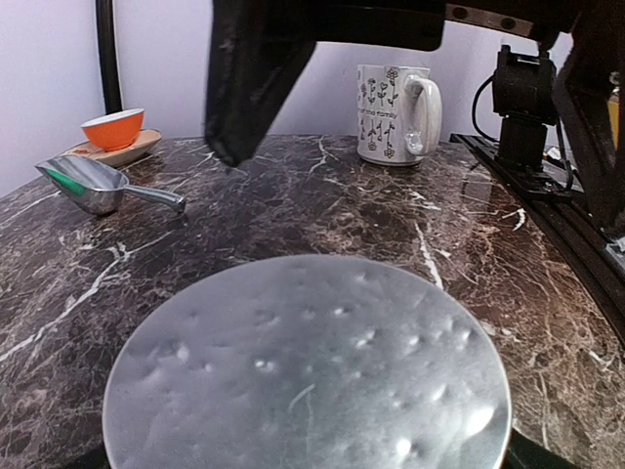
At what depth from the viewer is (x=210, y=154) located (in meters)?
0.468

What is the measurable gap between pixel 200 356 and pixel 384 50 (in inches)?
23.91

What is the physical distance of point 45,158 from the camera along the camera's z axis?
0.499 m

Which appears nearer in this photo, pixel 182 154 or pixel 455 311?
pixel 455 311

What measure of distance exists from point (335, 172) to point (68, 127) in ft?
1.880

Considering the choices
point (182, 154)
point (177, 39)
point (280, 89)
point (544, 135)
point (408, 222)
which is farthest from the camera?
point (177, 39)

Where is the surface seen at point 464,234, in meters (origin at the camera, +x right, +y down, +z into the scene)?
(0.123, 0.000, 0.240)

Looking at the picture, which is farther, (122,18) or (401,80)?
(122,18)

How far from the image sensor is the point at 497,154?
1.240ft

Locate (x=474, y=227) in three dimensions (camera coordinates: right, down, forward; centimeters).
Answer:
(13.8, -0.7, 25.1)

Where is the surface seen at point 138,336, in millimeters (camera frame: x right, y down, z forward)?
(-38, 23, 68)

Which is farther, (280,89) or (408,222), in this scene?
(408,222)

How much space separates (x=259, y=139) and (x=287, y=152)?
14.75 inches

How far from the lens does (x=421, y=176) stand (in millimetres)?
359

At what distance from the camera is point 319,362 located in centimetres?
6.3

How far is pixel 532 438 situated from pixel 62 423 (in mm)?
198

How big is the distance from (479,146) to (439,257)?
0.351 meters

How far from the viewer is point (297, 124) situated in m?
0.623

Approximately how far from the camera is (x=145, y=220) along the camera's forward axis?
0.917ft

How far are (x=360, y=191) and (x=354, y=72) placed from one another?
34.8cm

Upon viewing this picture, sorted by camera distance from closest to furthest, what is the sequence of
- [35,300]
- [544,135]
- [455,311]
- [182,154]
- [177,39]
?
1. [455,311]
2. [35,300]
3. [544,135]
4. [182,154]
5. [177,39]

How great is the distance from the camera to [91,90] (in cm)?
59.3

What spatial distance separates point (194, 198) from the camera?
12.52 inches
